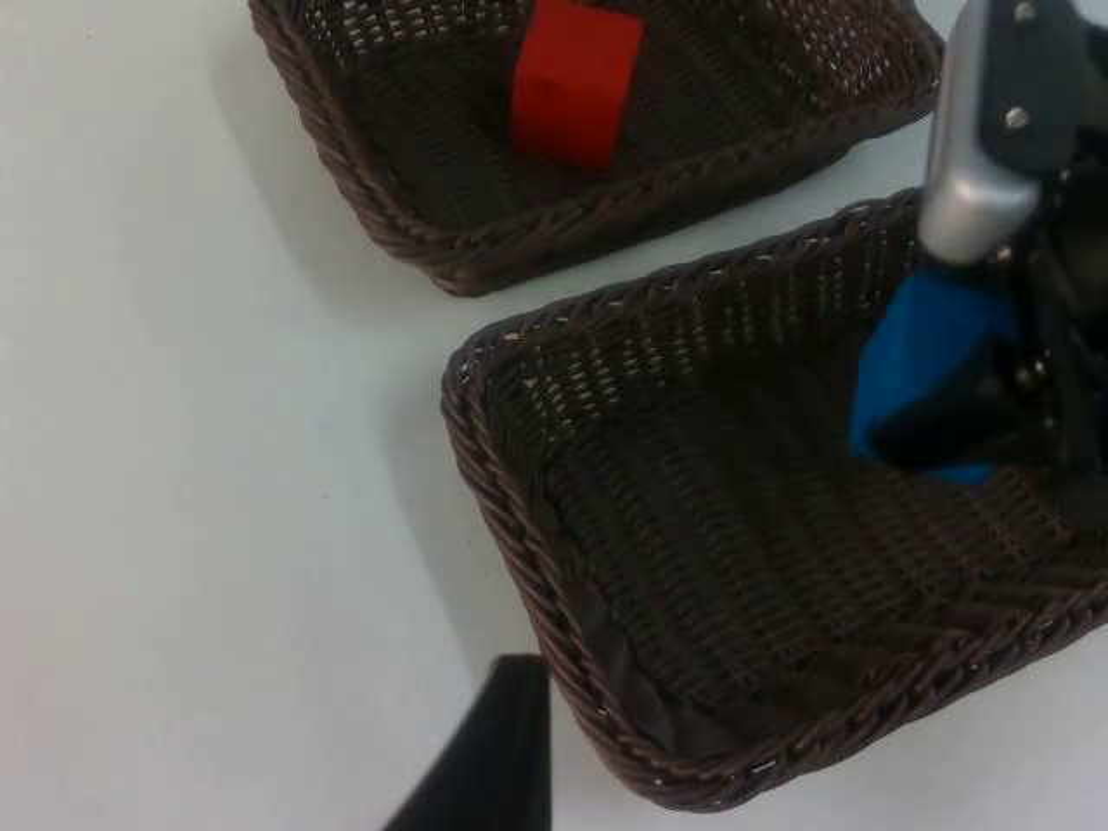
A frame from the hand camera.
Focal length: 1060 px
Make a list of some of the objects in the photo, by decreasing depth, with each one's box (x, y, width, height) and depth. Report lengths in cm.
- brown wicker basket: [249, 0, 693, 294]; 52.1 cm
- red cube: [512, 0, 132, 171]; 47.1 cm
- brown wicker basket: [443, 194, 665, 616]; 41.7 cm

